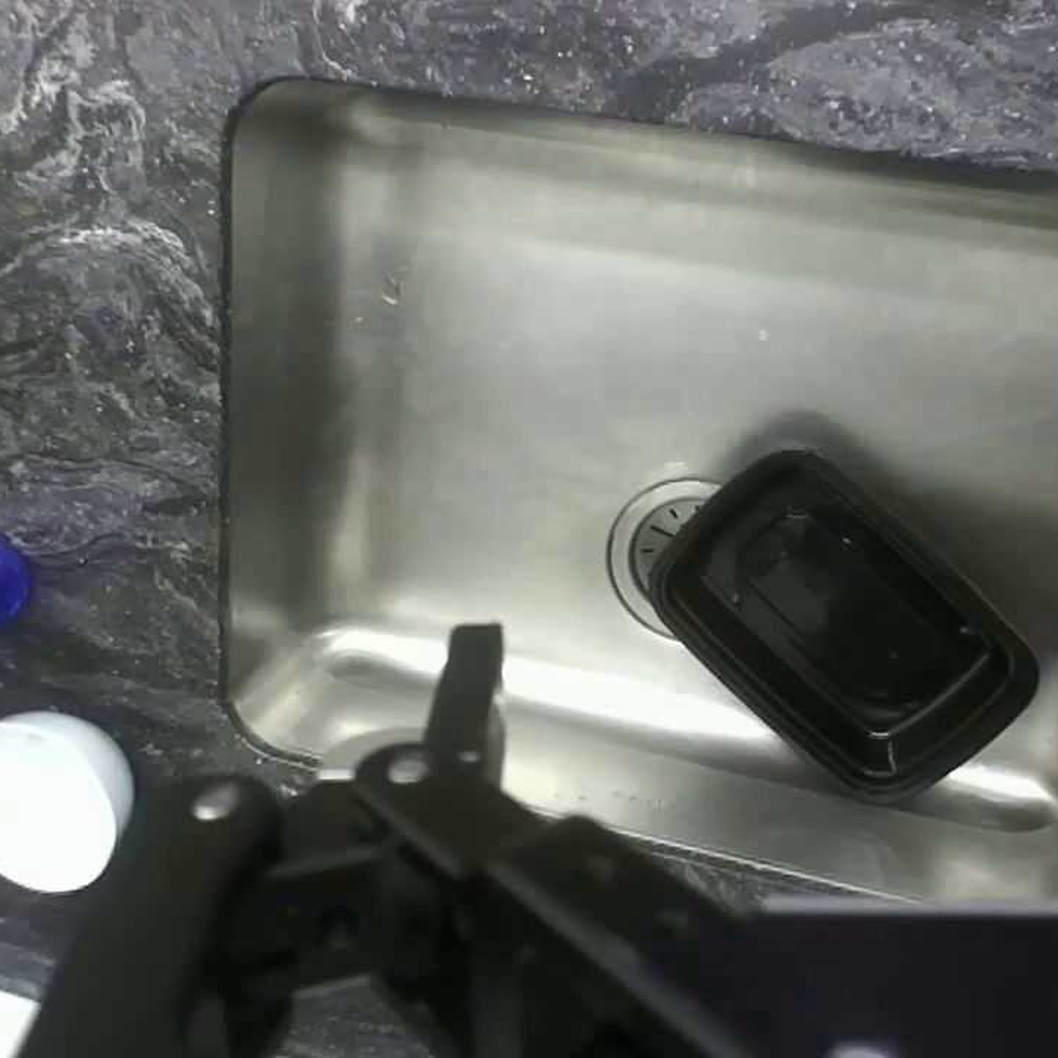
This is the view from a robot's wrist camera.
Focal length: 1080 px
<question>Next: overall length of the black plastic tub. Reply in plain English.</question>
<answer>Roughly 22.5 centimeters at its longest.</answer>
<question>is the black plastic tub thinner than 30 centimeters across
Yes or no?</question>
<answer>Yes.</answer>
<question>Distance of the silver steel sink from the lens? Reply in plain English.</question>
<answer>Its depth is about 69.7 centimeters.</answer>
